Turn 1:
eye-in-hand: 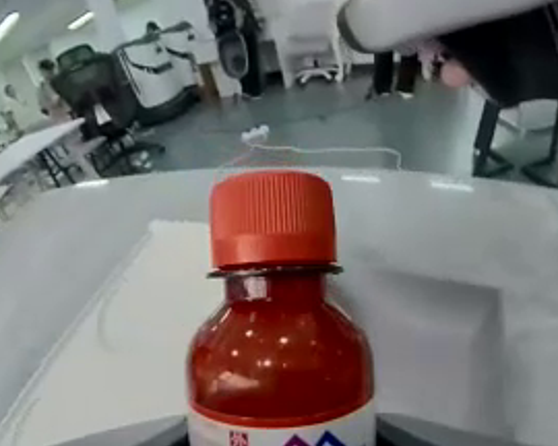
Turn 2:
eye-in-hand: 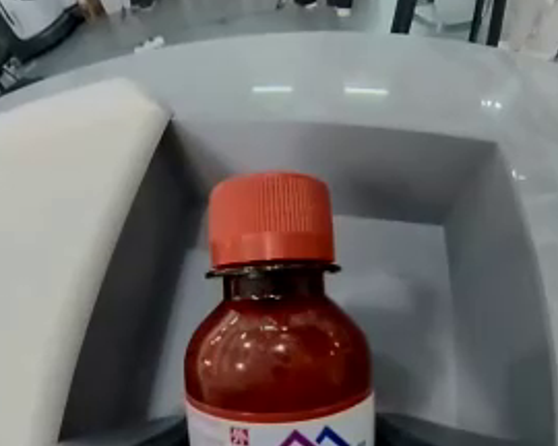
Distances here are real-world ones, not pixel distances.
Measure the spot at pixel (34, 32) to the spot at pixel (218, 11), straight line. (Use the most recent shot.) 217 cm
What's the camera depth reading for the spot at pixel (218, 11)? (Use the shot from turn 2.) 252 cm
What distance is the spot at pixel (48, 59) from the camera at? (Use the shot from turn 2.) 278 cm
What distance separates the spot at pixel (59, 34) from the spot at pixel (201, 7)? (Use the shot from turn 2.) 181 cm
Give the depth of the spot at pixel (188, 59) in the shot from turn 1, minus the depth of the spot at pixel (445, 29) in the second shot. 236 cm
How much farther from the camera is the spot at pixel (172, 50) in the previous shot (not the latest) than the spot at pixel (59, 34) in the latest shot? 99 cm
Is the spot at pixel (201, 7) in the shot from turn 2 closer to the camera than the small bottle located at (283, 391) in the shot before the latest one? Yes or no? no
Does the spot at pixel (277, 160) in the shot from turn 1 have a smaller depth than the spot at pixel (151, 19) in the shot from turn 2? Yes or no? yes
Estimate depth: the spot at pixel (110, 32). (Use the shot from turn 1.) 386 cm
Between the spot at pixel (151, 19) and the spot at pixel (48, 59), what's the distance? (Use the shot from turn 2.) 125 cm
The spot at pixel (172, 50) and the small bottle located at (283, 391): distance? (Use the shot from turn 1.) 478 cm
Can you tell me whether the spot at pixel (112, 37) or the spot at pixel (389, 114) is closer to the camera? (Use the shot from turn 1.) the spot at pixel (389, 114)
